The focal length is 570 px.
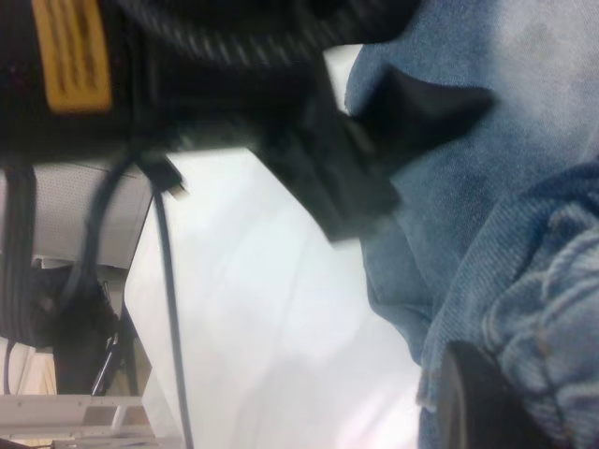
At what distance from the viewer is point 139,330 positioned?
0.787 metres

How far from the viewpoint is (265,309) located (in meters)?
0.532

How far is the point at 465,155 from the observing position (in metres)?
0.350

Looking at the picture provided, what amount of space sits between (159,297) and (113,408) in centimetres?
110.1

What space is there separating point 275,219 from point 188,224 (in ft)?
0.669

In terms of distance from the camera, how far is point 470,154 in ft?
1.143

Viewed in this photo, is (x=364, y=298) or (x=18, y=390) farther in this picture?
(x=18, y=390)

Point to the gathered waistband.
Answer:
(552, 309)

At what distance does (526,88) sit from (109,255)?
3336 mm

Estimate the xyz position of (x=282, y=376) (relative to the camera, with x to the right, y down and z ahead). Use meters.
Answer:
(-0.011, 0.126, 0.492)

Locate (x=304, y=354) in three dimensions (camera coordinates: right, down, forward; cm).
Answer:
(0.8, 10.3, 47.0)

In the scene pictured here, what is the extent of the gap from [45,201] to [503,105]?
3.056m

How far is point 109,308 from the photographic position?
111.10 inches

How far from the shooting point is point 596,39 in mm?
304

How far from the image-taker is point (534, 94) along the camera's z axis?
0.325 m

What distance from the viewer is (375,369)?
1.310ft

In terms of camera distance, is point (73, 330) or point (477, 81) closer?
point (477, 81)

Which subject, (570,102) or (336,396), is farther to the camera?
(336,396)
